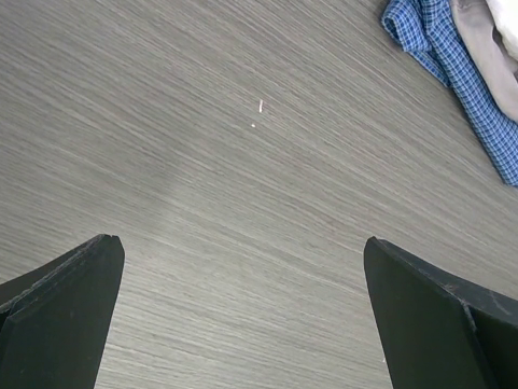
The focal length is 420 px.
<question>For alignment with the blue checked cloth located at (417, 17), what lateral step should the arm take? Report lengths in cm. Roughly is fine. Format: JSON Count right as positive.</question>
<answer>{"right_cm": 16}</answer>
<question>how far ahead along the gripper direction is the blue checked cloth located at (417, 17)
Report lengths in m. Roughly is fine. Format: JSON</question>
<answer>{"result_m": 0.29}</answer>
